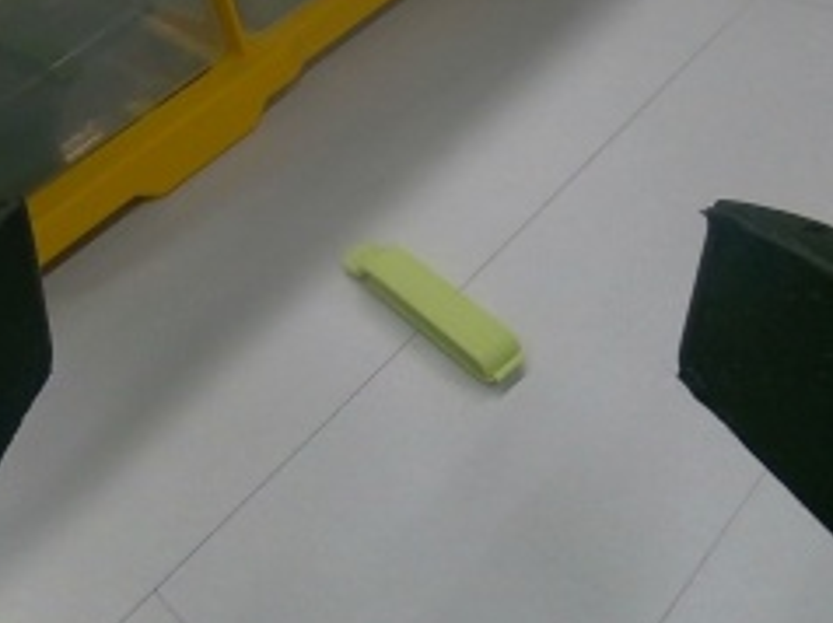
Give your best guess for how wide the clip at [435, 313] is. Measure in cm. Around 1.6 centimeters.
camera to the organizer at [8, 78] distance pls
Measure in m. Around 0.236 meters.
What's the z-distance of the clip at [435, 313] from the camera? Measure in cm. Around 21.3 centimeters.
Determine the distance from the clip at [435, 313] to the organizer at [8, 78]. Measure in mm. Around 150 millimeters.
